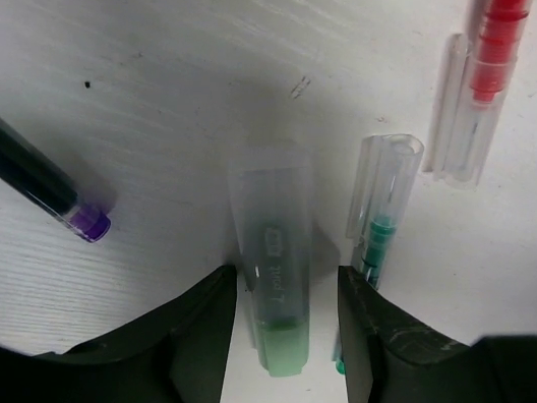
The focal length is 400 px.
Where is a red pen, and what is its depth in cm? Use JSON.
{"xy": [482, 67], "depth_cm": 10.0}
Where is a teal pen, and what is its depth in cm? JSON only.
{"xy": [390, 161], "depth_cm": 12.3}
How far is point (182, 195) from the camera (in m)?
0.120
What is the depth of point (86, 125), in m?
0.099
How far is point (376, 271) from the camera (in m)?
0.150
